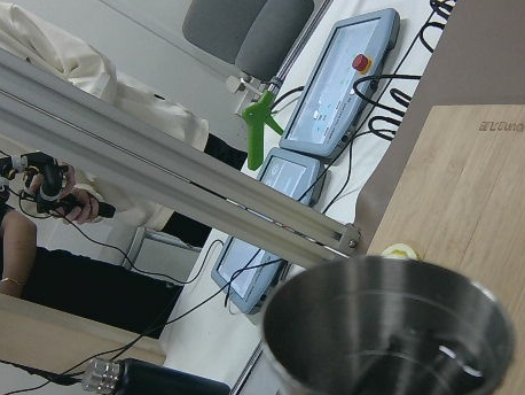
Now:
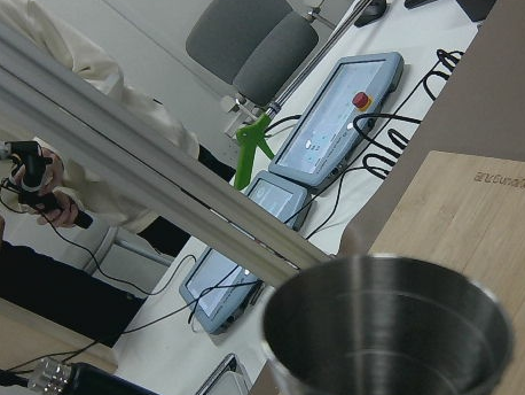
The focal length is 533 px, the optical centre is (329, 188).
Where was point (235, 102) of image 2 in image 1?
[240, 81]
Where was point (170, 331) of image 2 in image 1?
[209, 316]
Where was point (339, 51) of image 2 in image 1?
[334, 14]
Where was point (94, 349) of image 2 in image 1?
[141, 343]
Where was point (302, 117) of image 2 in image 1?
[305, 88]
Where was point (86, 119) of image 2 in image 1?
[85, 128]
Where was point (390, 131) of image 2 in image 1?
[392, 91]
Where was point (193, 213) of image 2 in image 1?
[207, 204]
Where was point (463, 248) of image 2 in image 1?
[476, 201]
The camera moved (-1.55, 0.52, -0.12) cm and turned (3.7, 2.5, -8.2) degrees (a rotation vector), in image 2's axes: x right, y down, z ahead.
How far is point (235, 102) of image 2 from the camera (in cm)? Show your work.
Same point in image 1: (240, 81)
Lens distortion: small
Corrected for the turn = (240, 81) rotated by (-3.7, -2.5, 8.2) degrees = (231, 102)
Parallax in x = 231 - 235 = -4 px, too small to triangulate
Depth by eye ≈ 210.0 cm
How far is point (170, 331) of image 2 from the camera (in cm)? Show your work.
Same point in image 1: (209, 316)
Lens distortion: small
Corrected for the turn = (209, 316) rotated by (-3.7, -2.5, 8.2) degrees = (162, 334)
Parallax in x = 162 - 170 = -8 px, too small to triangulate
Depth by eye ≈ 105.4 cm
